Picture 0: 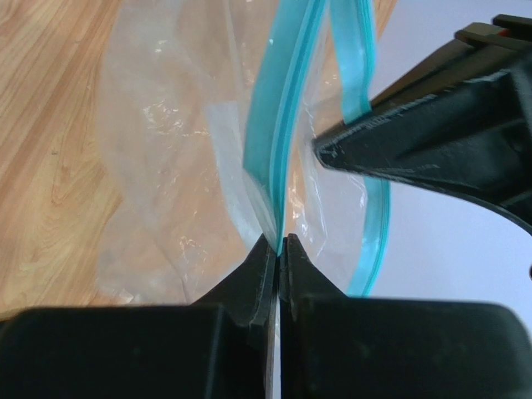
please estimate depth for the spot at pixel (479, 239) Its depth is about 64.0 centimetres.
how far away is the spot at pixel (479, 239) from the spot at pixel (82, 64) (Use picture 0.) The distance is about 67.0 centimetres.
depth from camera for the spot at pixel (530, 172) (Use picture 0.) 14.4 centimetres.
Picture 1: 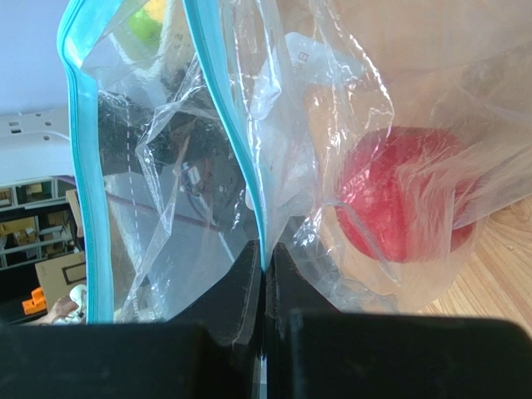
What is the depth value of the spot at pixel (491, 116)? It's roughly 23.8 centimetres from the lens.
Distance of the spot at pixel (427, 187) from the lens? The camera is 24.6 centimetres from the spot at pixel (427, 187).
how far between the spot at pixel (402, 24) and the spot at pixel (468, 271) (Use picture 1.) 17.1 centimetres or so.
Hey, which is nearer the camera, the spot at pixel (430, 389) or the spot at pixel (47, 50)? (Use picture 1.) It looks like the spot at pixel (430, 389) is nearer.
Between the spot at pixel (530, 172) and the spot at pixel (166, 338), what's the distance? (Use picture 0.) Looks like 16.5 centimetres.
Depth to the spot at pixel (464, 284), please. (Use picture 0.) About 63.7 centimetres from the camera.
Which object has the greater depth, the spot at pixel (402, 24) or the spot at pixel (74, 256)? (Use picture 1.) The farther one is the spot at pixel (74, 256).
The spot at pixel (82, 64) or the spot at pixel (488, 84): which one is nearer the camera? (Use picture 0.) The nearer one is the spot at pixel (488, 84).
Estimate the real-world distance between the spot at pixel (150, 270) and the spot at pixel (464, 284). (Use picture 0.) Straight line: 55.1 centimetres.
